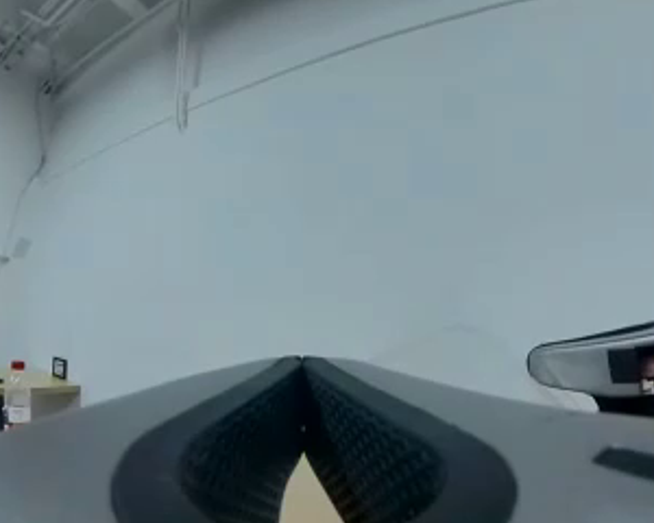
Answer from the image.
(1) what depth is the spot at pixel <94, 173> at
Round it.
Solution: 177 centimetres.
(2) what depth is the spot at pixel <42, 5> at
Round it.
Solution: 140 centimetres.
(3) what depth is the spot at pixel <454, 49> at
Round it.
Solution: 103 centimetres.
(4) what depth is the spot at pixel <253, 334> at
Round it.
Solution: 117 centimetres.
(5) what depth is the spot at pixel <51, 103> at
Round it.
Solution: 220 centimetres.
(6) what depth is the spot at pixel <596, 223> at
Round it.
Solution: 82 centimetres.
